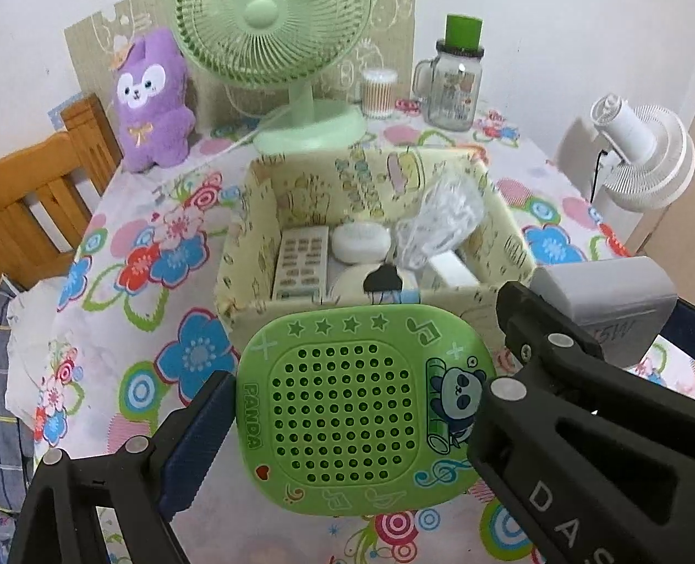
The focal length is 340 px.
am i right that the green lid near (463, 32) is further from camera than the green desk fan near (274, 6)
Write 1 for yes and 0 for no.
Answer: 1
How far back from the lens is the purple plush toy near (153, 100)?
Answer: about 382 mm
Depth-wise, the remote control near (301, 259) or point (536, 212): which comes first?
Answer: the remote control near (301, 259)
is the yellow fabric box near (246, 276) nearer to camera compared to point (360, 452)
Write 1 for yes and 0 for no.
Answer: 0
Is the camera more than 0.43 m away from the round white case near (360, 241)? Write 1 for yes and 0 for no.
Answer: 0
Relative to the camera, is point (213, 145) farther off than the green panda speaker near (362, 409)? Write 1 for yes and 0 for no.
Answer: 1
